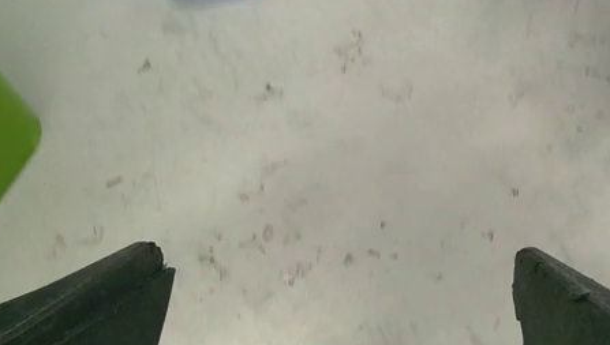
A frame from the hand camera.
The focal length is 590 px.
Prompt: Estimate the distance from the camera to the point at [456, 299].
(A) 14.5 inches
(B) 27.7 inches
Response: (A)

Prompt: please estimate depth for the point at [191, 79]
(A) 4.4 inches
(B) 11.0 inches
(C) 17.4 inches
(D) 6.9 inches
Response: (C)

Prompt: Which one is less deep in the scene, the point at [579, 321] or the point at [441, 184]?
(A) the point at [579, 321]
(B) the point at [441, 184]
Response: (A)

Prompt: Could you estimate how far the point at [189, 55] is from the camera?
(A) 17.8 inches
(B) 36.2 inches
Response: (A)

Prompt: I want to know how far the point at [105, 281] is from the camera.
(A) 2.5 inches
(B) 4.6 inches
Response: (B)

